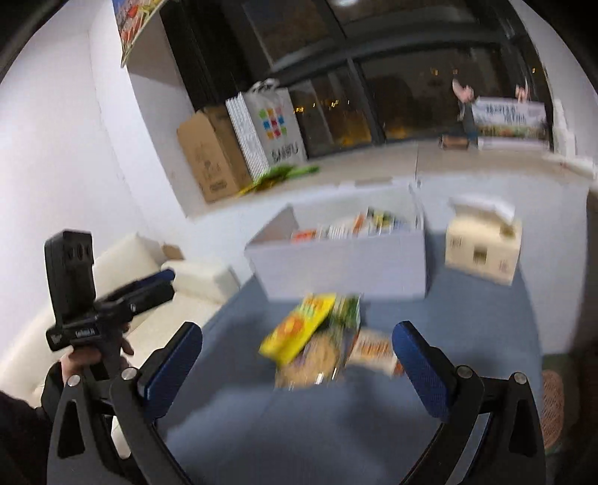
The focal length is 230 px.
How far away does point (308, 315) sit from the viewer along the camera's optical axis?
33.5cm

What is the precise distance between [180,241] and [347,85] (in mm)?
1115

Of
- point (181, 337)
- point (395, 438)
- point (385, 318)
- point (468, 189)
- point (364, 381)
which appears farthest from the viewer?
point (468, 189)

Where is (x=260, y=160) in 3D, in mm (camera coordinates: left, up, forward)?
(140, 401, 876)

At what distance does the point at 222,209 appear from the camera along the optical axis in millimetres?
781

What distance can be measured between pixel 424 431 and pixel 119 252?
1441 mm

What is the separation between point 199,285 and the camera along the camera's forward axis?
3.413 feet

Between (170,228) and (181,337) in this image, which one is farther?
(170,228)

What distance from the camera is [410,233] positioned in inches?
10.35

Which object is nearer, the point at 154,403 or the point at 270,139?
the point at 154,403

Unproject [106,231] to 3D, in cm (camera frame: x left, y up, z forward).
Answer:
(116.2, 16.4, 106.2)

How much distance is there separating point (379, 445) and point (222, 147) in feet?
3.169

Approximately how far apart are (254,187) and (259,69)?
97.3 centimetres

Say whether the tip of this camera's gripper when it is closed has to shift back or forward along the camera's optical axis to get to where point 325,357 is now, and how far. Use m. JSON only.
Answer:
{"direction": "forward", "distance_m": 0.139}

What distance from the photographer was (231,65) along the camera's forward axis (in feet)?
3.264

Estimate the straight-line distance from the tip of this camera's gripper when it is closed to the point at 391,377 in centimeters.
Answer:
18.2

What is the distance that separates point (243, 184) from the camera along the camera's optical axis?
0.905 m

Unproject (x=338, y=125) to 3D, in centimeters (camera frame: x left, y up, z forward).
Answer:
(-20.6, 61.9, 93.3)

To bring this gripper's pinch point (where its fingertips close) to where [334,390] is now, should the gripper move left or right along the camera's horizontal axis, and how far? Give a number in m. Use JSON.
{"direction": "right", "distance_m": 0.047}

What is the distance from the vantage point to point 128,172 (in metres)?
1.036

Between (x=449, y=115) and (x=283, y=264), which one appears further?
(x=449, y=115)

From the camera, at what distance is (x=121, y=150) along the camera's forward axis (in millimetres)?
941

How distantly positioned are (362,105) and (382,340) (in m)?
0.946

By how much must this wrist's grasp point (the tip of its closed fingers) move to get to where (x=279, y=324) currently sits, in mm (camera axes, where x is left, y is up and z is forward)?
(27, -74, 248)

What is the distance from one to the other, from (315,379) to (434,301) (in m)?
0.205

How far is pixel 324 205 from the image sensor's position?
50.8cm

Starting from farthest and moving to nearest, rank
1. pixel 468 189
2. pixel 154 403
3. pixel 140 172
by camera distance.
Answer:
pixel 140 172
pixel 468 189
pixel 154 403
